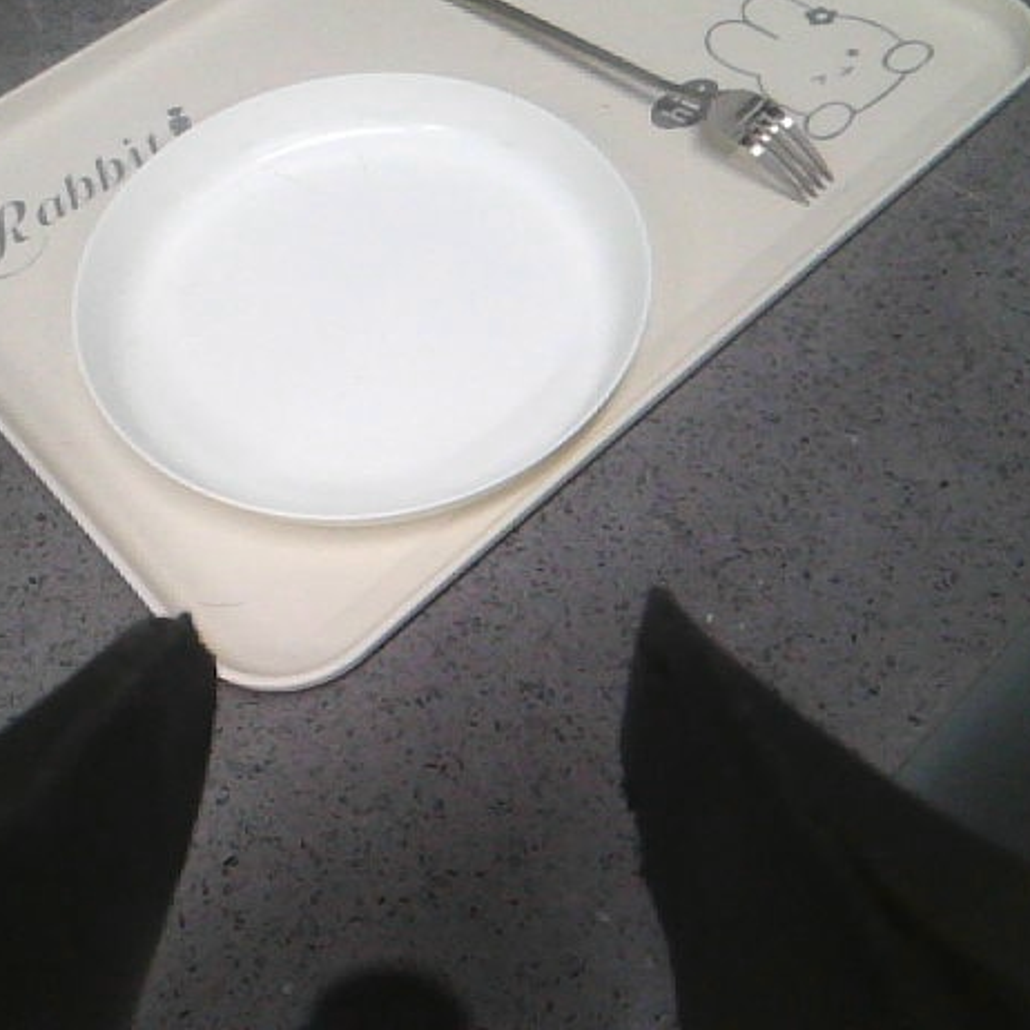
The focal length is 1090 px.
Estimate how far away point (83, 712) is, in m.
0.09
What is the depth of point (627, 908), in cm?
26.1
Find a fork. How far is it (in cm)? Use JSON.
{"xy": [745, 121], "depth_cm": 38.0}
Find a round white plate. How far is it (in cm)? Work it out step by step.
Pixel: (364, 293)
Edge pixels: (74, 313), (648, 284)
Span in pixels = sqrt((648 - 74)^2 + (313 - 284)^2) = 575 px
Actual span: about 18.2 cm
Distance = focal length * actual span / span in pixels = 1090 * 18.2 / 575 = 34.5 cm
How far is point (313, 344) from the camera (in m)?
0.35
